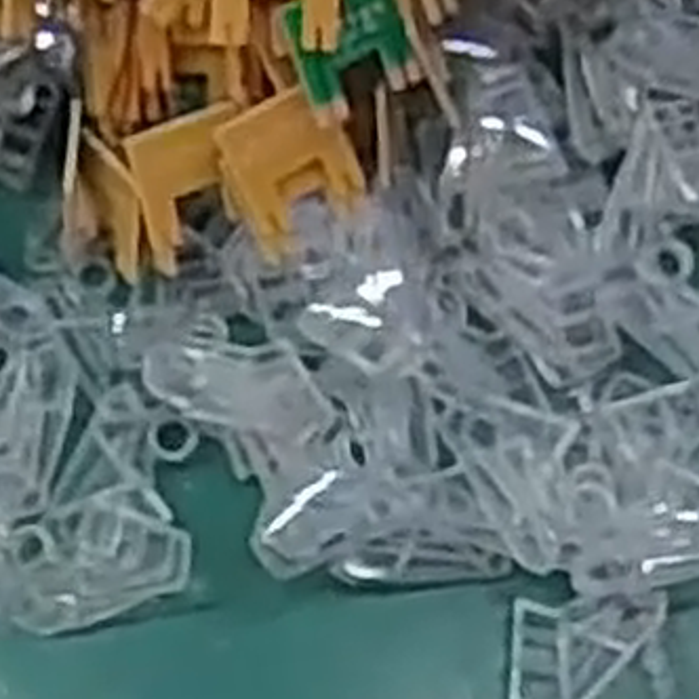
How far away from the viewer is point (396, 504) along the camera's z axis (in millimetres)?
353

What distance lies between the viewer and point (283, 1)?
0.33 m

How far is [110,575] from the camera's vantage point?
345 mm

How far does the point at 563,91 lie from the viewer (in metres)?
0.39

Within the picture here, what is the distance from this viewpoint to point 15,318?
1.183ft

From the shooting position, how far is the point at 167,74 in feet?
1.17

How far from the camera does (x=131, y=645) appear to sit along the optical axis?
1.168ft

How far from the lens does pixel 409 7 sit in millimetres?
346

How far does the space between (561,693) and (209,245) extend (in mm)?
122

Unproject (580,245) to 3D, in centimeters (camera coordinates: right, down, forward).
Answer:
(5.0, -2.3, 37.2)

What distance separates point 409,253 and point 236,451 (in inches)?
2.24

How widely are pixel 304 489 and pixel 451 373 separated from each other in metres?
0.05

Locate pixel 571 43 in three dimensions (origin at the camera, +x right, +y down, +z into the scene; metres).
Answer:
(0.049, -0.068, 0.382)

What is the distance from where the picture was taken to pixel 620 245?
1.221 ft

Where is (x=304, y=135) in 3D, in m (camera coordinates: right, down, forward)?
(-0.009, -0.044, 0.348)

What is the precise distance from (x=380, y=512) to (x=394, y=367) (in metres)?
0.03
